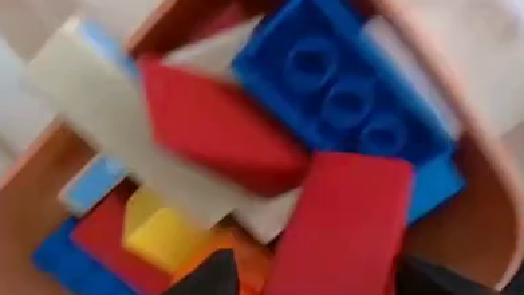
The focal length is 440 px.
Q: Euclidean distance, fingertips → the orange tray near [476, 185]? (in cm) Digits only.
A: 8
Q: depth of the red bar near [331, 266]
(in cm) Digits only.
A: 11
